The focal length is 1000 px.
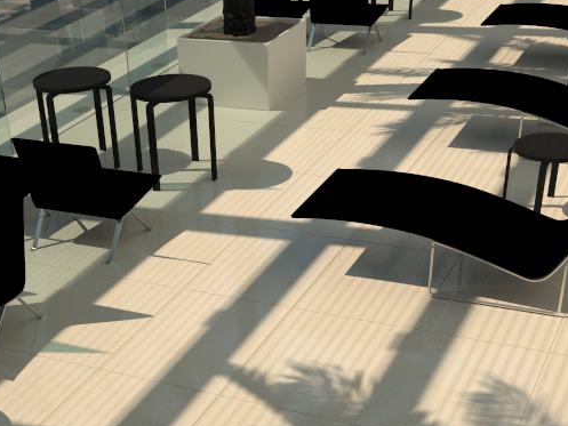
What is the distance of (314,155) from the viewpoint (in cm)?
928

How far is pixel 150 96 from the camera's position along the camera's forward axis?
8.40 meters

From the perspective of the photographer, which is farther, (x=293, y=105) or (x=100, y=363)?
(x=293, y=105)

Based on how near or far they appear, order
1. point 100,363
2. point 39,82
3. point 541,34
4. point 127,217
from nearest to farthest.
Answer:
1. point 100,363
2. point 127,217
3. point 39,82
4. point 541,34

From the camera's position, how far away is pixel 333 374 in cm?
590

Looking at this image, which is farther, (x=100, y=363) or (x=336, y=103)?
(x=336, y=103)

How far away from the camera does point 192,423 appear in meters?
5.44

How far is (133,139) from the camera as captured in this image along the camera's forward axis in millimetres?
9854

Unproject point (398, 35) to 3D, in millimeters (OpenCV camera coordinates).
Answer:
(1339, -2047, 12951)

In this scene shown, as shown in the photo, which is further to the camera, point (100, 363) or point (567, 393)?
point (100, 363)

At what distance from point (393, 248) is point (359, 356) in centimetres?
156

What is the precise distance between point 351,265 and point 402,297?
23.2 inches

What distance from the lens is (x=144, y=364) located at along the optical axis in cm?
602

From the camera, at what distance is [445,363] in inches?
235

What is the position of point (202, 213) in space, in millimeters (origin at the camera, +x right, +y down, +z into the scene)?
(-651, 1, 8169)

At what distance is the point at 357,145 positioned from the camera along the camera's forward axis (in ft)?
31.1

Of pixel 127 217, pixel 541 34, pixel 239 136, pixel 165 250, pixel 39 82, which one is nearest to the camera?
pixel 165 250

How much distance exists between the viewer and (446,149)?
932 centimetres

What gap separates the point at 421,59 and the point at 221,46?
8.58ft

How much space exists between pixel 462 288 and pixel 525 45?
6.12m

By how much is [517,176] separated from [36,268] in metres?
4.01

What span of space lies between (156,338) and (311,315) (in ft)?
3.37

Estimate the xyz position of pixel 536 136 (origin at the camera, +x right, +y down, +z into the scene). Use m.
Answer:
(1.87, -0.53, 7.99)
